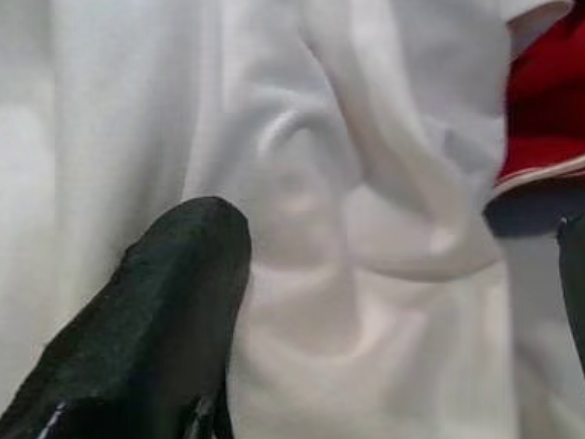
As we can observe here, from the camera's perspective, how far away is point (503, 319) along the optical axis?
119 mm

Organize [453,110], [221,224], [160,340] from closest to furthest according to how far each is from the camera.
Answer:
[160,340]
[221,224]
[453,110]

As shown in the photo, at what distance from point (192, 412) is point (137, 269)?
1.9cm

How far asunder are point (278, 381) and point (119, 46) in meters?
0.06

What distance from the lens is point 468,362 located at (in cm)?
11.1

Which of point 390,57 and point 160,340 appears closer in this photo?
point 160,340

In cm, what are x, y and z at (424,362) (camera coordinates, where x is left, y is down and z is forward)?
(-2.3, 2.5, 10.8)

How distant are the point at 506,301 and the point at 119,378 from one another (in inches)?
3.29

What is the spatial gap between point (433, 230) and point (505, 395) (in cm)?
3.3

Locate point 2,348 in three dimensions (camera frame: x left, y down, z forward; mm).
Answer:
(43, 19, 98)

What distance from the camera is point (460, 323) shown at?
4.53 inches

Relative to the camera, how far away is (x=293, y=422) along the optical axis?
9.8 centimetres

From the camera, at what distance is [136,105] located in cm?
10.7

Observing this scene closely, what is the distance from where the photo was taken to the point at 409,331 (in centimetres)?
11.1

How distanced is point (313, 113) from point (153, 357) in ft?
0.21

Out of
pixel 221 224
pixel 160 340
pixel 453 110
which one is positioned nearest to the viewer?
pixel 160 340

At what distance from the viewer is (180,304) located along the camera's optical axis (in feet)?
0.24

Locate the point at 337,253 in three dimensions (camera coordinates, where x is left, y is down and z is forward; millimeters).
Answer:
(-9, 7, 116)

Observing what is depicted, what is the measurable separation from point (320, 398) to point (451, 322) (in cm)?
3.1

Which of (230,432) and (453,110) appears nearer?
(230,432)

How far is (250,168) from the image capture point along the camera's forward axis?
0.366 feet

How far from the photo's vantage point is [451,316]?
0.12 meters
